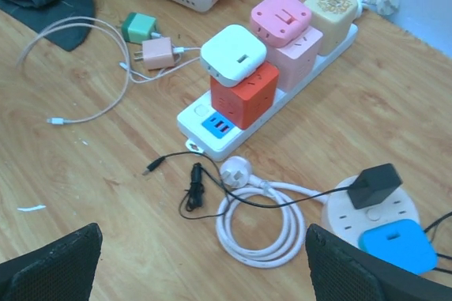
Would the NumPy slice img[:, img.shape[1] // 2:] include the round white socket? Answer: yes
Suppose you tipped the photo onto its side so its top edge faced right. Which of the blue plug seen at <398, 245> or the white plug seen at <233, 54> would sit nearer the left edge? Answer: the blue plug
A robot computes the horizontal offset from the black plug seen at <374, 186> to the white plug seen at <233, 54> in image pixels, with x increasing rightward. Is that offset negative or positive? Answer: negative
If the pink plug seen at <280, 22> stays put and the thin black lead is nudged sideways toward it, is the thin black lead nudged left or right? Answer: right
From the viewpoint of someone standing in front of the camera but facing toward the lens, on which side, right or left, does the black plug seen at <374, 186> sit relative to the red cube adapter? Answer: left
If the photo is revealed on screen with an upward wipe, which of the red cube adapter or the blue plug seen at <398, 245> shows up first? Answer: the blue plug
